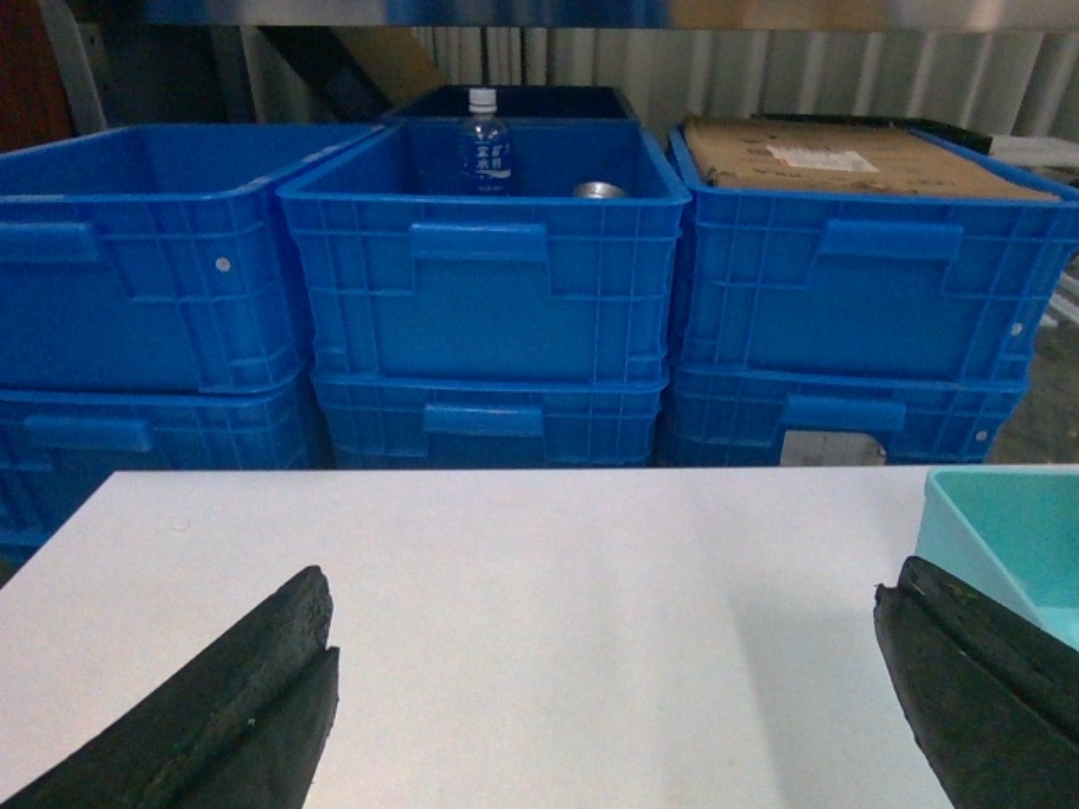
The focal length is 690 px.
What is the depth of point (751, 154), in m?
0.715
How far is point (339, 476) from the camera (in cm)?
56.5
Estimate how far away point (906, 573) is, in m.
0.100
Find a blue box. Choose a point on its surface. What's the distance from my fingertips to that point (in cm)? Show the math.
Where the fingertips would meet: pixel (614, 575), depth ≈ 10.0 cm
Blue box: pixel (536, 285), depth ≈ 54.4 cm
Forward = object depth − fingertip depth = 54.4 − 10.0 = 44.4 cm
Right of the fingertips ≈ -2.3 cm
Down from the fingertips ≈ -13.1 cm
Total distance = √(forward² + right² + down²) = √(44.4² + (-2.3)² + (-13.1)²) = 46.3 cm
